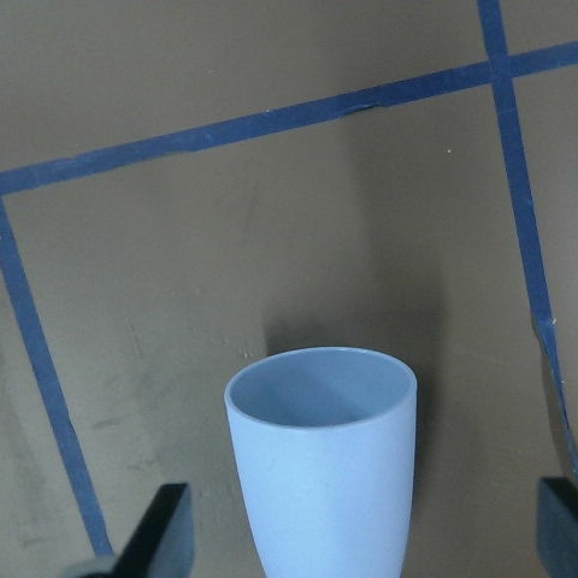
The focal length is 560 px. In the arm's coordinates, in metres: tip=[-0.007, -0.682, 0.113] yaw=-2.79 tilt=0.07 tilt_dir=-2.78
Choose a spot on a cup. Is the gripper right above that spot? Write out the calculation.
Cup: pixel (323, 416)
Spot straight below the gripper: (346, 443)
Gap right in the picture ≈ -0.004 m
Gap up in the picture ≈ -0.012 m, after correcting for the viewing angle (in raw pixels, the point is above the landing spot)
Picture right, in the arm's axes = (cos(yaw), sin(yaw)) = (cos(-2.79), sin(-2.79)) = (-0.939, -0.344)
Picture up, in the arm's axes = (-sin(yaw), cos(yaw)) = (0.344, -0.939)
Move = gap right · picture right + gap up · picture up = -0.004 · (-0.939, -0.344) + (-0.012) · (0.344, -0.939) = (0.000, 0.013) m
Target = tip + move = (-0.007, -0.682) + (0.000, 0.013) = (-0.007, -0.669) m
Length of the move = √(0.000² + 0.013²) = 0.013 m
Lined up (within 0.02 m)? 0.013 < 0.02, so yes
